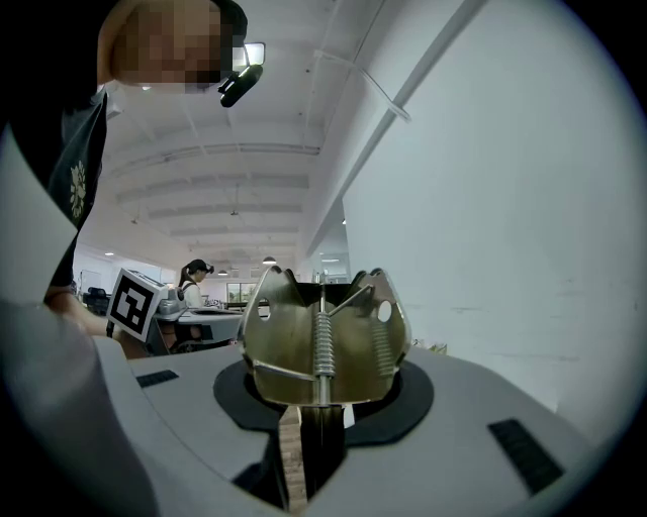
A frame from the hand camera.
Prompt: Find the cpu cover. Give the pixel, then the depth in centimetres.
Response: I can't see the cpu cover here.

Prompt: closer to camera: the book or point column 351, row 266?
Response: No book in view, so I can't say.

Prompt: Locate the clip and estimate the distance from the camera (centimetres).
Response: column 325, row 332, 10.3 cm

